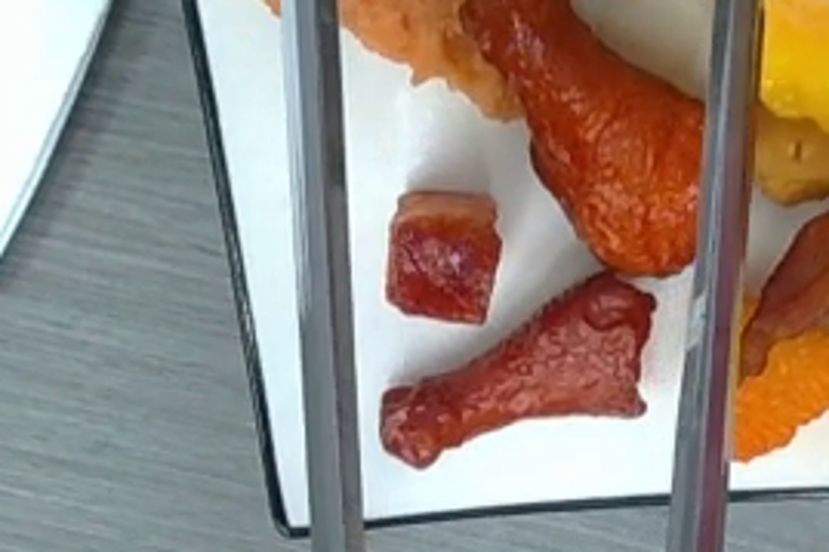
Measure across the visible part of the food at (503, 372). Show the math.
Physical size ≈ 5.9 cm
Endpoints: (382, 402), (646, 339)
Size in pixels = sqrt((646 - 382)^2 + (402 - 339)^2) = 271 px
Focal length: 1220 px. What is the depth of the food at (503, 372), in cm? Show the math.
Depth = focal length * physical size / size in pixels = 1220 * 5.9 / 271 = 26.6 cm
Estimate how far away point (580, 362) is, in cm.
24.5
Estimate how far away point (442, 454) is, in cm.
26.6
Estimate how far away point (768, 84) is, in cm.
21.0
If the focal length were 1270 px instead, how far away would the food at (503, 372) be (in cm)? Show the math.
Depth = focal length * physical size / size in pixels = 1270 * 5.9 / 271 = 27.6 cm
